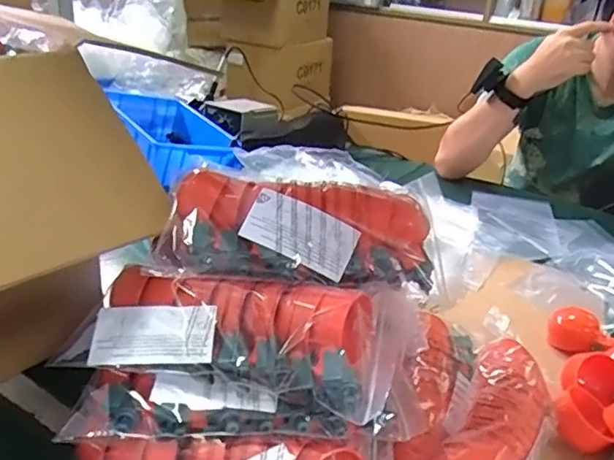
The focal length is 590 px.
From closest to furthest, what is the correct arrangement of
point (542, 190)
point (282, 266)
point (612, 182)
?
point (282, 266), point (612, 182), point (542, 190)

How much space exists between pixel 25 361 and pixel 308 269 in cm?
33.1

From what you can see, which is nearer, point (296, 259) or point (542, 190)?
point (296, 259)

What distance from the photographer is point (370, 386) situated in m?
0.43

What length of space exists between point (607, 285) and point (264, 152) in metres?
0.57

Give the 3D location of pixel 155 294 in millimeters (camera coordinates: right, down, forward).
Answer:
(-128, 55, 497)

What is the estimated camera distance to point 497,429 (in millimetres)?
490

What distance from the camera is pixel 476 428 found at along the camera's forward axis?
499 mm

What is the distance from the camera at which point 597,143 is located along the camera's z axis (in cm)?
119.5

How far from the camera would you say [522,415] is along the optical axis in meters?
0.51

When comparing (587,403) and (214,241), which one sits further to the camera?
(587,403)

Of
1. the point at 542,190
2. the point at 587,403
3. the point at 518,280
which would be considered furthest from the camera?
the point at 542,190

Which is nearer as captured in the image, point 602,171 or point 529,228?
point 529,228

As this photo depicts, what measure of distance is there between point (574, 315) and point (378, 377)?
422 mm

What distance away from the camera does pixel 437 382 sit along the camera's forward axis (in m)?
0.60

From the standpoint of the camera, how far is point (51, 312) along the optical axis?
1.976 ft

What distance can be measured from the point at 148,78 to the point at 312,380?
113.8 centimetres

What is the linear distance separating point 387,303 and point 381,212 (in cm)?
8.2

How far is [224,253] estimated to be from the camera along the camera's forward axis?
19.76 inches

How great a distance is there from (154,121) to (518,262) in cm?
77.8

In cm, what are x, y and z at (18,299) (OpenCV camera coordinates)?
(-27.7, 6.7, 56.4)

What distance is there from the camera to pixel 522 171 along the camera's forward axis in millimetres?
1315

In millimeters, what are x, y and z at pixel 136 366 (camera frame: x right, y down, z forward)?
(-136, 108, 467)
